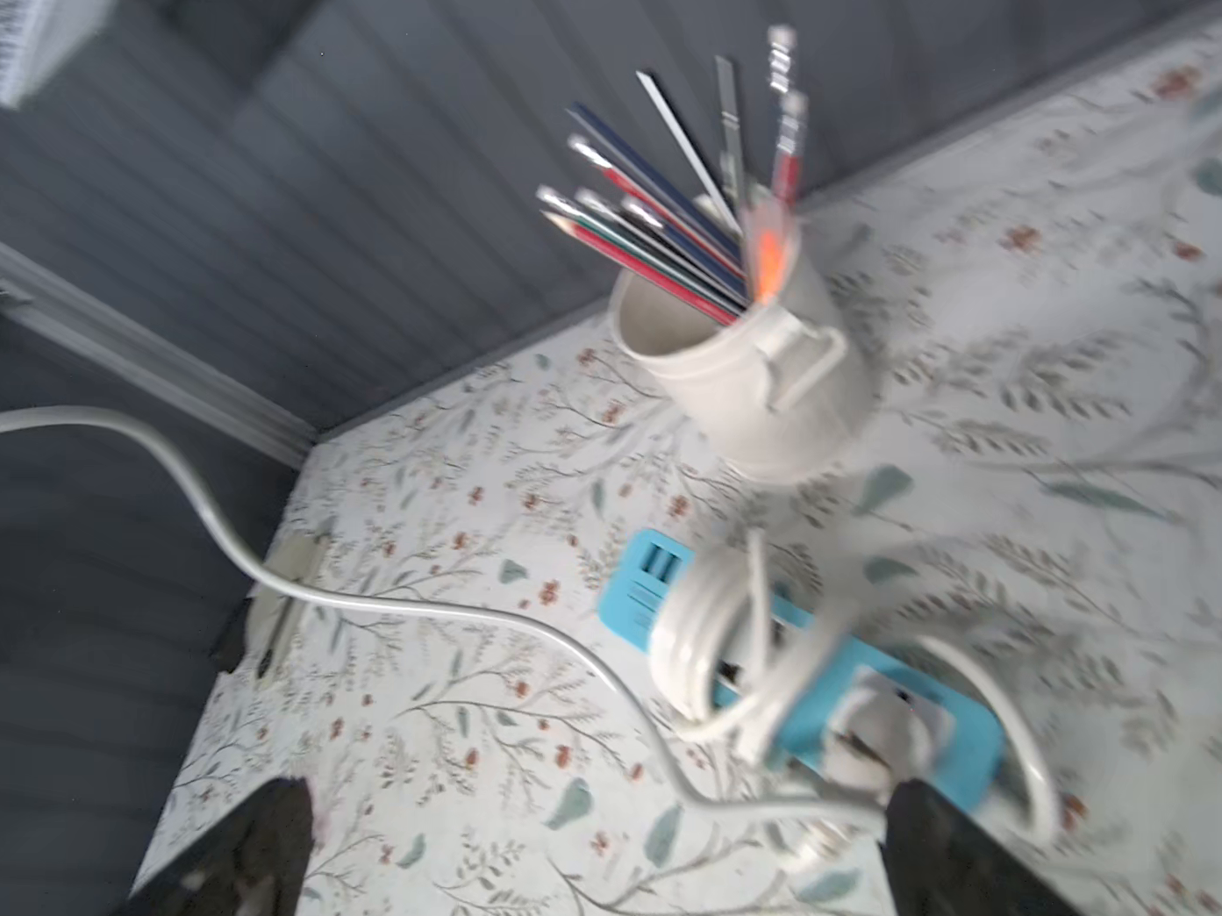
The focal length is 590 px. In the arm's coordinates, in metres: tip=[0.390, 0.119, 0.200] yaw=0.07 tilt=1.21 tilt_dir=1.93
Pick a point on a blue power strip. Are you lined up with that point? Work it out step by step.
Blue power strip: pixel (653, 558)
Spot straight below the gripper: (912, 899)
Offset right in the picture ≈ -0.062 m
Offset up in the picture ≈ 0.123 m
Picture right, in the arm's axes = (cos(yaw), sin(yaw)) = (cos(0.07), sin(0.07)) = (0.998, 0.070)
Picture up, in the arm's axes = (-sin(yaw), cos(yaw)) = (-0.070, 0.998)
Move = offset right × picture right + offset up × picture up = -0.062 × (0.998, 0.070) + 0.123 × (-0.070, 0.998) = (-0.070, 0.118) m
Goal = tip + move = (0.390, 0.119) + (-0.070, 0.118) = (0.320, 0.237) m
Length of the move = √((-0.070)² + 0.118²) = 0.137 m
Lined up (within 0.02 m)? 0.137 ≥ 0.02, so no
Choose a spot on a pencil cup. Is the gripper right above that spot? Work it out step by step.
Pencil cup: pixel (770, 382)
Spot straight below the gripper: (912, 899)
Offset right in the picture ≈ 0.014 m (as if seen from straight overhead; perspective puts the point's pixel left of the landing spot)
Offset up in the picture ≈ 0.167 m
Picture right, in the arm's axes = (cos(yaw), sin(yaw)) = (cos(0.07), sin(0.07)) = (0.998, 0.070)
Picture up, in the arm's axes = (-sin(yaw), cos(yaw)) = (-0.070, 0.998)
Move = offset right × picture right + offset up × picture up = 0.014 × (0.998, 0.070) + 0.167 × (-0.070, 0.998) = (0.002, 0.168) m
Goal = tip + move = (0.390, 0.119) + (0.002, 0.168) = (0.392, 0.287) m
Length of the move = √(0.002² + 0.168²) = 0.168 m
Lined up (within 0.02 m)? 0.168 ≥ 0.02, so no
